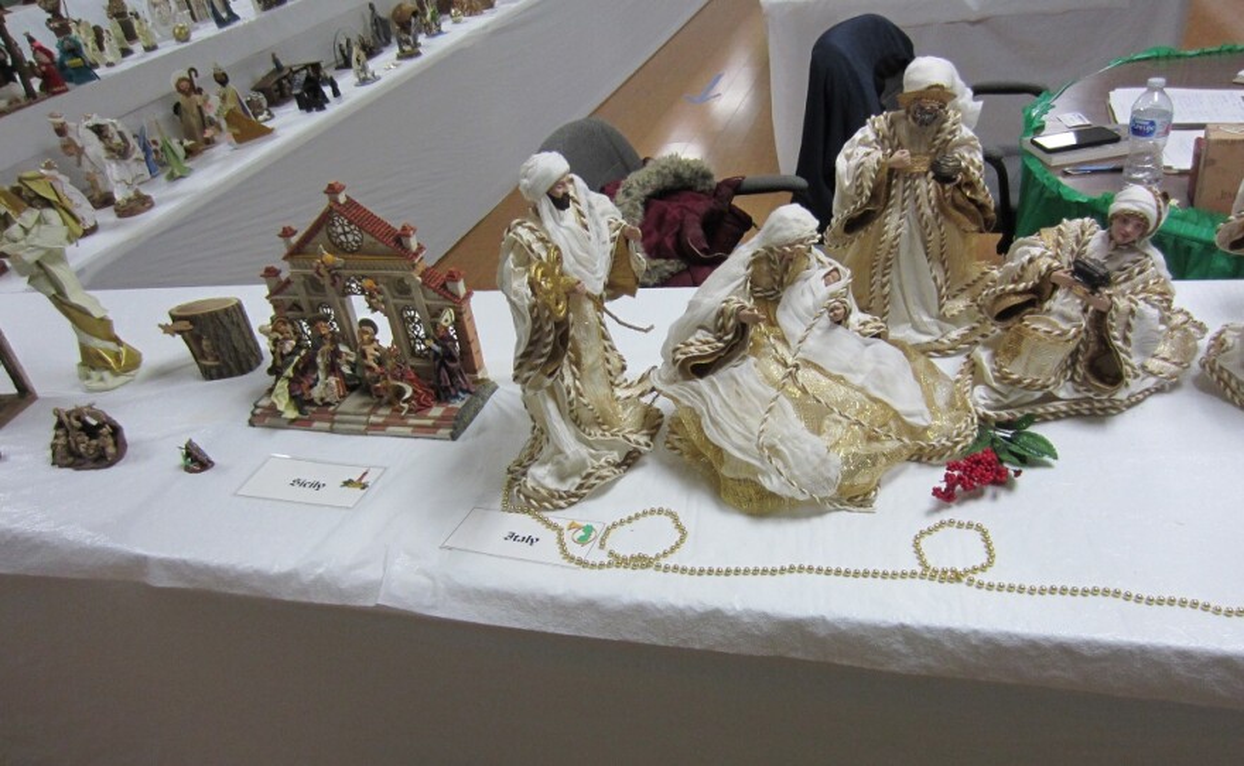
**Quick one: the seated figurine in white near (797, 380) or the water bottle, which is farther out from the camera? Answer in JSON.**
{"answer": "water bottle"}

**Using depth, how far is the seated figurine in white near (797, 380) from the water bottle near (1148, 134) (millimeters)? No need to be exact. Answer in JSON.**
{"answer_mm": 786}

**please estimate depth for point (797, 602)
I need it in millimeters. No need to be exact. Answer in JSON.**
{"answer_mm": 991}

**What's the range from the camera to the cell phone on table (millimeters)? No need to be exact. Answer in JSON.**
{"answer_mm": 1647}

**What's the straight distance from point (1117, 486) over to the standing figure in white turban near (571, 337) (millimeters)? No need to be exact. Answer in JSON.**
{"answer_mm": 569}

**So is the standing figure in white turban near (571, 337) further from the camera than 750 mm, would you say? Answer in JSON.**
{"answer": true}

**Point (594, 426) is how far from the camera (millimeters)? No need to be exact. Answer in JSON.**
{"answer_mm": 1159}

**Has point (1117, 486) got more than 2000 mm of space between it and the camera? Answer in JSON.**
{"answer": false}

